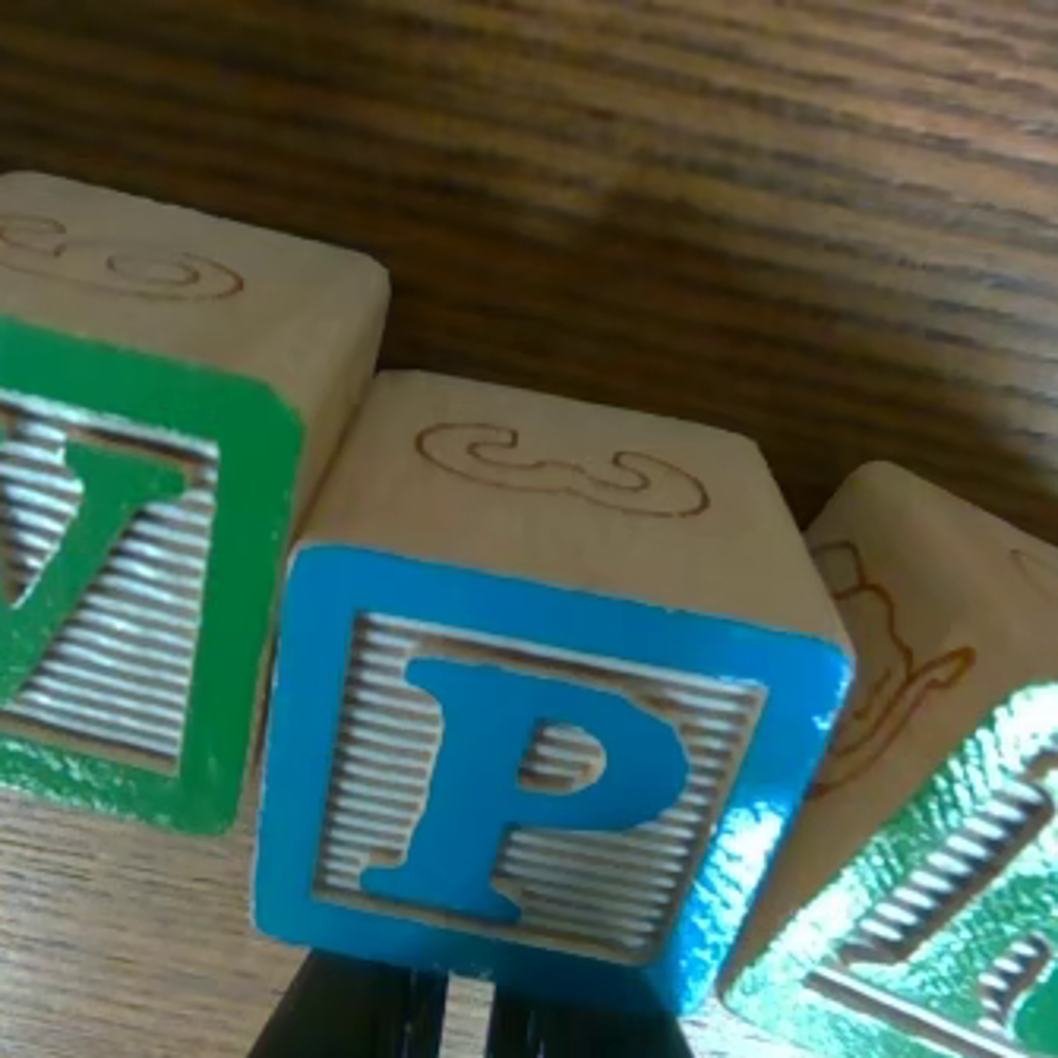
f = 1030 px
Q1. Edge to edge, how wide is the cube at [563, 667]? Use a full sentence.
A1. The cube at [563, 667] is roughly 3.0cm across.

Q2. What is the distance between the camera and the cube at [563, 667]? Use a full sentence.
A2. Seen from the camera, the cube at [563, 667] lies at a depth of 5.5cm.

